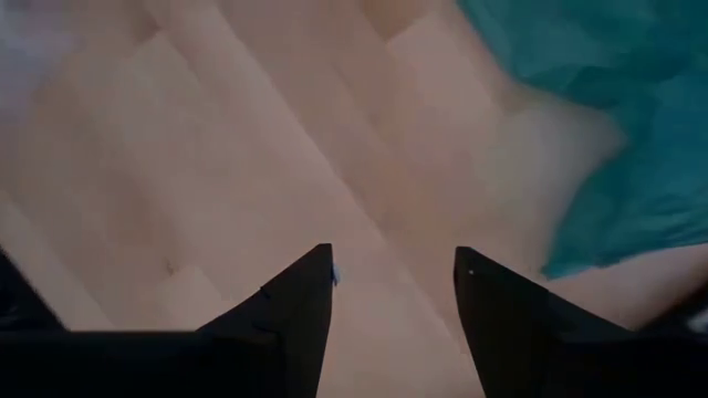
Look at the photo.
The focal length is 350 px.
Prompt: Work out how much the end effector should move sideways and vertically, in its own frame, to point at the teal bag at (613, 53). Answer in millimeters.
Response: Move 151 mm right and 65 mm up.

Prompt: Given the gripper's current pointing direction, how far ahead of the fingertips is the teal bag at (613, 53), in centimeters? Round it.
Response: 16 cm more.

